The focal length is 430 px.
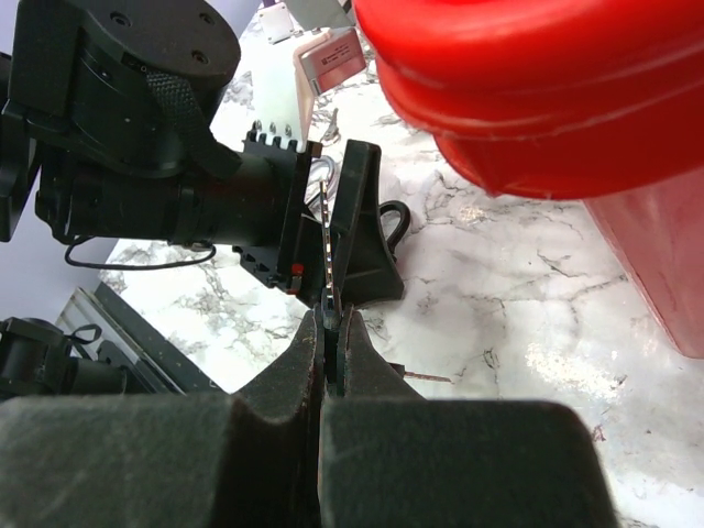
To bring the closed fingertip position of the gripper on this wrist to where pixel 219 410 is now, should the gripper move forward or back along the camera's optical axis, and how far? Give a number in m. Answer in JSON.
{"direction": "back", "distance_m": 0.113}

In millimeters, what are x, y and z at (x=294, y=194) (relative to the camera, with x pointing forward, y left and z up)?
(243, 34, 41)

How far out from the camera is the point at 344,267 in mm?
247

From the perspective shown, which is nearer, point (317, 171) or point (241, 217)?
point (241, 217)

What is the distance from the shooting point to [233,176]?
0.234 m

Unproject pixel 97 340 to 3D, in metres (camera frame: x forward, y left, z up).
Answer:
(0.574, 0.346, -0.099)

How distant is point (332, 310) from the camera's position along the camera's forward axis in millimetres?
133

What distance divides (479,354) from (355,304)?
8.5 centimetres

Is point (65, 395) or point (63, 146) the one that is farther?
point (65, 395)

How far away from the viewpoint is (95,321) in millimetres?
612

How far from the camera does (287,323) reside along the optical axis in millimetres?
383

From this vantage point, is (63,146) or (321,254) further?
(321,254)

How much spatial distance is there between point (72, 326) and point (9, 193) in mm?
571

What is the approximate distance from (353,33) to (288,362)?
0.211 m

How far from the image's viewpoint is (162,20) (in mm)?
157

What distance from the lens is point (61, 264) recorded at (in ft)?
2.195

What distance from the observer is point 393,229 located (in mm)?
356

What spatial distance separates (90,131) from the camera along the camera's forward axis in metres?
0.166

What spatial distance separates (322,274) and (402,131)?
0.685 ft

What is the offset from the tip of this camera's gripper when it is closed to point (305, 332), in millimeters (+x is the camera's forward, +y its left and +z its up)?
(-27, 8, 1)

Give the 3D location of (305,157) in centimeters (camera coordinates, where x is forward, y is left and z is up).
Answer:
(24.0, 2.8, 6.0)

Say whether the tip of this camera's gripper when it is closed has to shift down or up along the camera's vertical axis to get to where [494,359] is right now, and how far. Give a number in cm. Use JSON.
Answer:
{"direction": "down", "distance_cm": 3.7}

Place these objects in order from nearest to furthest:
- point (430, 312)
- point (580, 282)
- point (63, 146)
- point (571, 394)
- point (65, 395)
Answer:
point (63, 146) < point (571, 394) < point (580, 282) < point (430, 312) < point (65, 395)

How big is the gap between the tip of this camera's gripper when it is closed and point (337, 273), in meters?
0.097

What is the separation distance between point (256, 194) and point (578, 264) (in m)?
0.194

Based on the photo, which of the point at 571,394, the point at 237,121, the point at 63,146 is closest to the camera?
the point at 63,146

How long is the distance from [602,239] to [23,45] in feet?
0.948
